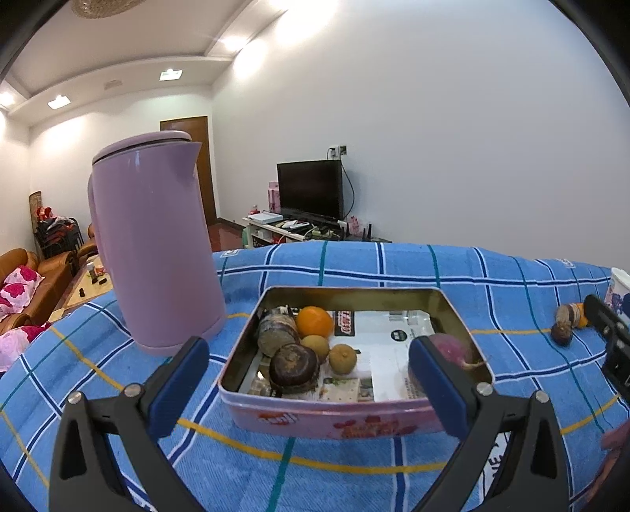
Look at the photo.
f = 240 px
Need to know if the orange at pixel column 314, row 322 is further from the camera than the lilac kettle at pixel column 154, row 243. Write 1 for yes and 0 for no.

1

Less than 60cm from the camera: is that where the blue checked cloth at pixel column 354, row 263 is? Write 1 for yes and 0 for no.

1

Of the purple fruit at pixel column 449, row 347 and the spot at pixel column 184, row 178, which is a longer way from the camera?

spot at pixel column 184, row 178

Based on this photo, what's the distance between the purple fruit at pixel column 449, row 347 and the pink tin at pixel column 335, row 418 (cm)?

10.2

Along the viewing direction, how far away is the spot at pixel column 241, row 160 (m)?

2.983

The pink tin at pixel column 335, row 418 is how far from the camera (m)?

0.132

